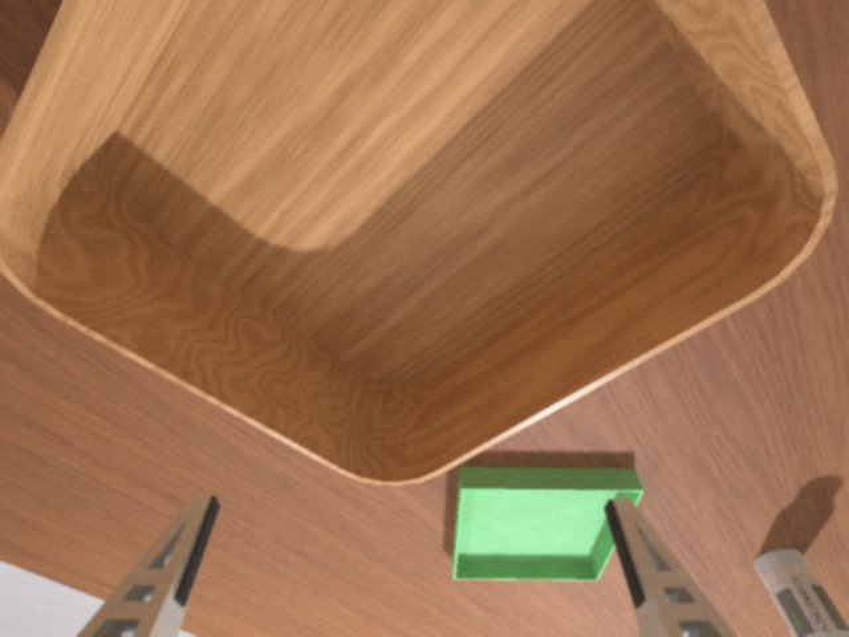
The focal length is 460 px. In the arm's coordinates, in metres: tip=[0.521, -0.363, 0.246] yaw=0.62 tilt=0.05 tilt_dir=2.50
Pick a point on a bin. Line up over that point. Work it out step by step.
Bin: at (406, 202)
Spot straight below the gripper: (422, 216)
Gap right in the image ≈ -0.008 m
Gap up in the image ≈ 0.007 m
Image right, in the arm's axes = (cos(yaw), sin(yaw)) = (cos(0.62), sin(0.62)) = (0.814, 0.581)
Image up, in the arm's axes = (-sin(yaw), cos(yaw)) = (-0.581, 0.814)
Move = gap right * image right + gap up * image up = -0.008 * (0.814, 0.581) + 0.007 * (-0.581, 0.814) = (-0.011, 0.001) m
Goal = tip + move = (0.521, -0.363) + (-0.011, 0.001) = (0.510, -0.362) m
Distance to move = sqrt((-0.011)^2 + 0.001^2) = 0.011 m
Lined up before moving (within 0.02 m)? 0.011 < 0.02, so yes
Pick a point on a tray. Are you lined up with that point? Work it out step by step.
Tray: at (536, 522)
Spot straight below the gripper: (422, 216)
Gap right in the image ≈ 0.115 m
Gap up in the image ≈ -0.308 m
Image right, in the arm's axes = (cos(yaw), sin(yaw)) = (cos(0.62), sin(0.62)) = (0.814, 0.581)
Image up, in the arm's axes = (-sin(yaw), cos(yaw)) = (-0.581, 0.814)
Move = gap right * image right + gap up * image up = 0.115 * (0.814, 0.581) + (-0.308) * (-0.581, 0.814) = (0.273, -0.184) m
Goal = tip + move = (0.521, -0.363) + (0.273, -0.184) = (0.794, -0.547) m
Distance to move = sqrt(0.273^2 + (-0.184)^2) = 0.329 m
Lined up (within 0.02 m)? 0.329 >= 0.02, so no
